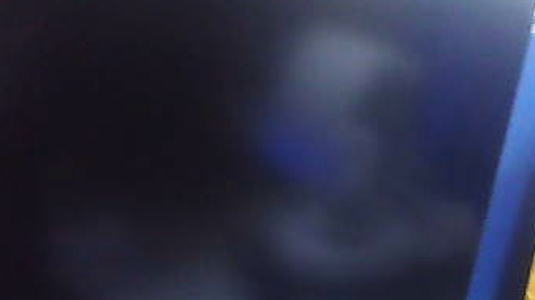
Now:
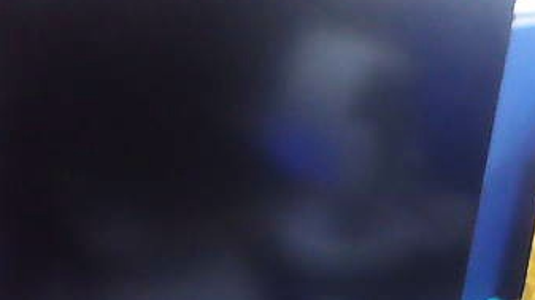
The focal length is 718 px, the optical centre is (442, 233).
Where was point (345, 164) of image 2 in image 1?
[348, 168]
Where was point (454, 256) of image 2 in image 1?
[457, 269]
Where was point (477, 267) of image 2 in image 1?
[476, 280]
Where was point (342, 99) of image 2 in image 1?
[348, 99]
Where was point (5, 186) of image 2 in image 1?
out of view
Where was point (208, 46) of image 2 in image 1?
[208, 35]
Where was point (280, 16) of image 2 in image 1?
[286, 7]
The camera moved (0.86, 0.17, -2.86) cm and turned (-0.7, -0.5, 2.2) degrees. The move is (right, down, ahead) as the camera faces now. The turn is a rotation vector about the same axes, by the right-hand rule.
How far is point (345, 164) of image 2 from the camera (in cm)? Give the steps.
In image 1: (348, 168)
Lens distortion: small
With the camera's turn undone = (348, 168) rotated by (0.7, 0.5, -2.2) degrees = (352, 163)
Disparity in x = 352 - 345 = 7 px, too small to triangulate
Depth: about 50.6 cm
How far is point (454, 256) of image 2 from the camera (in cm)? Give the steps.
In image 1: (457, 269)
Lens distortion: small
With the camera's turn undone = (457, 269) rotated by (0.7, 0.5, -2.2) degrees = (464, 259)
Disparity in x = 464 - 454 = 10 px
Pixels from centre = 464 - 442 = 22 px
Depth = (focal length * move right - pixels from centre * move ahead) / disparity = (718 * 0.86 - 22 * (-2.86)) / 10 = (617.48 - (-62.92)) / 10 = 680.4 / 10 = 68.0 cm
